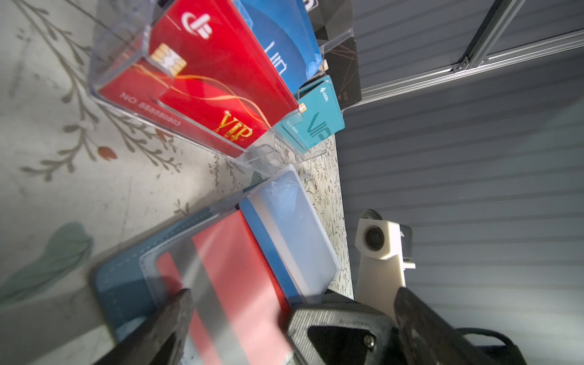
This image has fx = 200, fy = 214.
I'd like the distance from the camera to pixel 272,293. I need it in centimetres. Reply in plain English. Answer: 12.7 cm from the camera.
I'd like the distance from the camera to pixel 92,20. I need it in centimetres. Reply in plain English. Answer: 8.2 cm from the camera.
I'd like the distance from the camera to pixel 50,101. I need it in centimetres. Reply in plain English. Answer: 6.8 cm from the camera.
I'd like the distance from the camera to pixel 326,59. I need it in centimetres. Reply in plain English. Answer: 17.4 cm from the camera.
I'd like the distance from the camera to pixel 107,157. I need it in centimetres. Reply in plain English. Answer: 8.2 cm from the camera.
